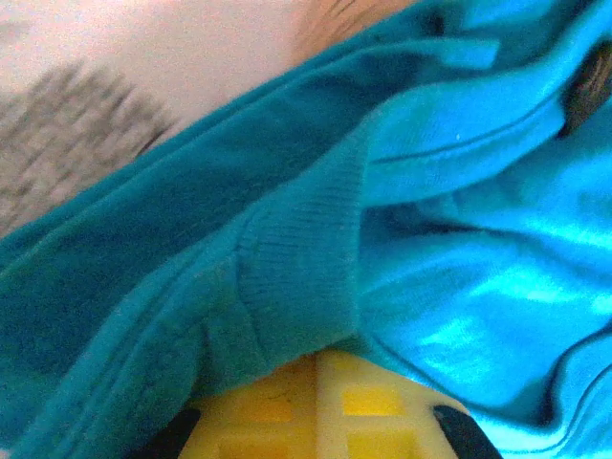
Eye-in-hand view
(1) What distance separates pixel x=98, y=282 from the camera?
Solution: 70 mm
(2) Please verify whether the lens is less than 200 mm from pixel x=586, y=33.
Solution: Yes
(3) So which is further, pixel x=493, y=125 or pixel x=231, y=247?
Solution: Pixel x=493, y=125
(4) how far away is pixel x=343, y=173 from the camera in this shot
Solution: 76 mm
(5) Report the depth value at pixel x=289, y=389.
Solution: 70 mm
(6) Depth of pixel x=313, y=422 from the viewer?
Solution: 60 mm
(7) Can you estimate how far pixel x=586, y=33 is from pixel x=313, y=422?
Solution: 124 mm
